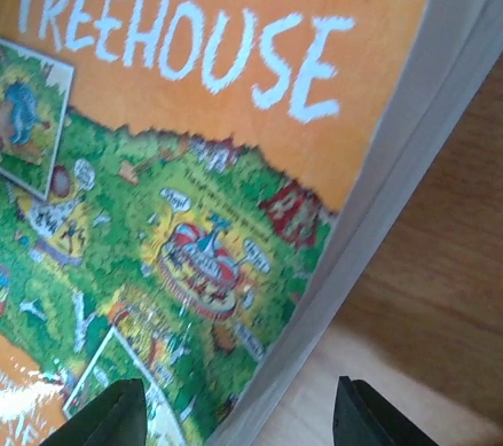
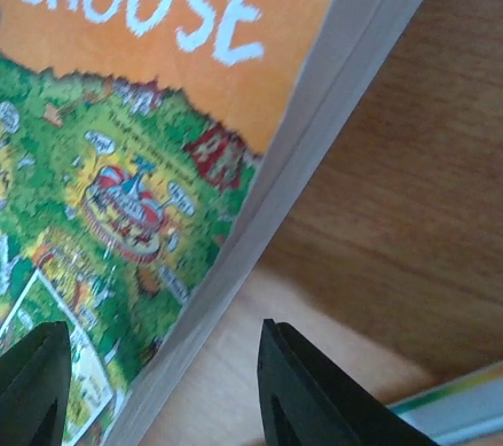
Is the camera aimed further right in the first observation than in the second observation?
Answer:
no
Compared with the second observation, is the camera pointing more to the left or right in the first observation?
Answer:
left
